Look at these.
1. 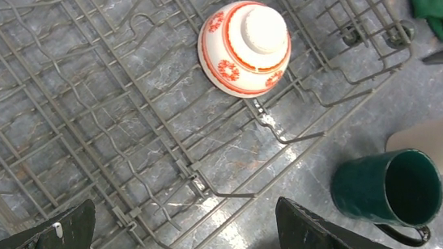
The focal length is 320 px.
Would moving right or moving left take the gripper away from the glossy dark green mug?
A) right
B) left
B
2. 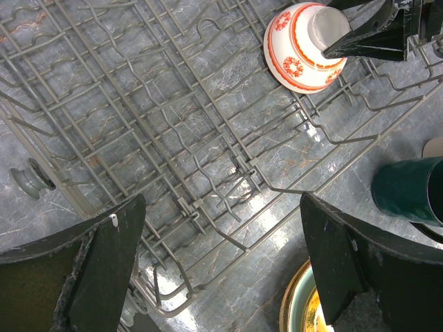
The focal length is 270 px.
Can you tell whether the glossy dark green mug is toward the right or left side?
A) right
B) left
A
